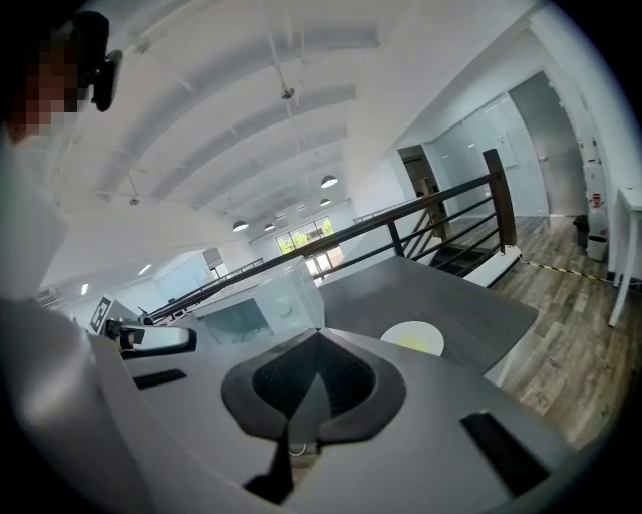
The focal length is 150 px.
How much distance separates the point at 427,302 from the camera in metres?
0.417

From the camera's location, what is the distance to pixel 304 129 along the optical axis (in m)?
3.350

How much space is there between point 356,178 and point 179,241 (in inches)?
253.14

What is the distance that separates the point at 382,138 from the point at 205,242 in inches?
246.14

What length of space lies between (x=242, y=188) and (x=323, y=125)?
3.458 meters

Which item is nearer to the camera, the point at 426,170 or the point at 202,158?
the point at 202,158

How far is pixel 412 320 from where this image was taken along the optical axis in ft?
1.257

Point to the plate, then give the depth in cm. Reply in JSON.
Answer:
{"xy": [413, 337], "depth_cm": 32.1}

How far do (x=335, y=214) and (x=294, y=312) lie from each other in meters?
7.316

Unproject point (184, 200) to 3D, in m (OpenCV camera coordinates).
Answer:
(-4.383, -1.829, 3.798)

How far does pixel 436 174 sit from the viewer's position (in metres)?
3.372

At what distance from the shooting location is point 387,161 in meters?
3.373

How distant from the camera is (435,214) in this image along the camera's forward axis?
2.528 m

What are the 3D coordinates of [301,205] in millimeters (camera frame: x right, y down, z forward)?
(-821, -2432, 6965)

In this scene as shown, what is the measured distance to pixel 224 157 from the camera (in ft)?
10.189

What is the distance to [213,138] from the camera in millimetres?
2411

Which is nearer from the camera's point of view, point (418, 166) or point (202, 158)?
point (202, 158)

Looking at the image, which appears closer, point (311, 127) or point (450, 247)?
point (450, 247)
